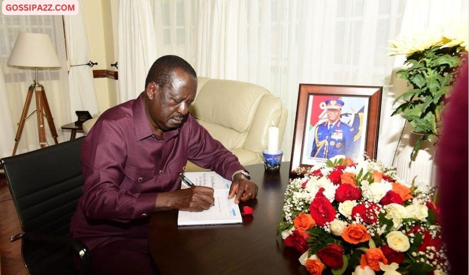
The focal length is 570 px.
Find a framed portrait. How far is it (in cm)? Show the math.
Location: (335, 123)
Edges: (291, 149), (380, 97)
Span in the image = √((380 - 291)² + (149 - 97)²) = 103 px
Physical span ≈ 40.4 cm
Distance = focal length · physical span / span in the image = 570 · 40.4 / 103 = 223.6 cm
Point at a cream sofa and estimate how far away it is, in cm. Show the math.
Location: (235, 116)
Edges: (86, 122), (285, 122)
Span in the image = 285 - 86 = 199 px
Physical span ≈ 110.9 cm
Distance = focal length · physical span / span in the image = 570 · 110.9 / 199 = 317.7 cm
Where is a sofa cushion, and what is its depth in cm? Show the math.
Location: (228, 103)
Edges: (191, 105), (268, 93)
Span in the image = √((268 - 191)² + (105 - 93)²) = 78 px
Physical span ≈ 44.1 cm
Distance = focal length · physical span / span in the image = 570 · 44.1 / 78 = 322.3 cm
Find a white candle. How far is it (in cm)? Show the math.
Location: (273, 140)
Edges: (272, 153), (273, 126)
Span in the image = √((273 - 272)² + (153 - 126)²) = 27 px
Physical span ≈ 11.2 cm
Distance = focal length · physical span / span in the image = 570 · 11.2 / 27 = 236.4 cm
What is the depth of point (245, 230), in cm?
190.6
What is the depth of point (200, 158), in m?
2.42
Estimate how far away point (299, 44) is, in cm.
327.6
